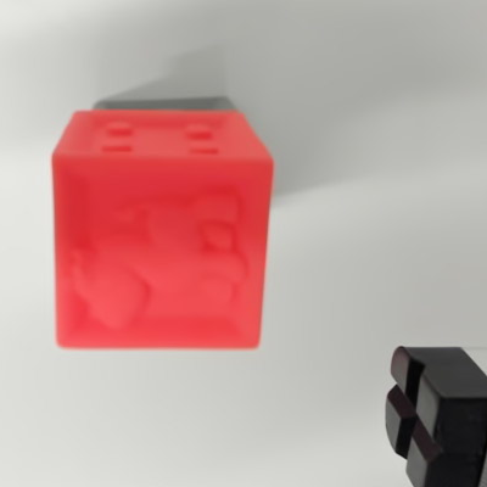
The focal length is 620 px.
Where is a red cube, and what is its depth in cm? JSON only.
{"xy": [163, 191], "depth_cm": 15.0}
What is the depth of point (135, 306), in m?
0.16
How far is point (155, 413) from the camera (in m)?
0.29
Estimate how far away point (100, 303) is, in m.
0.16
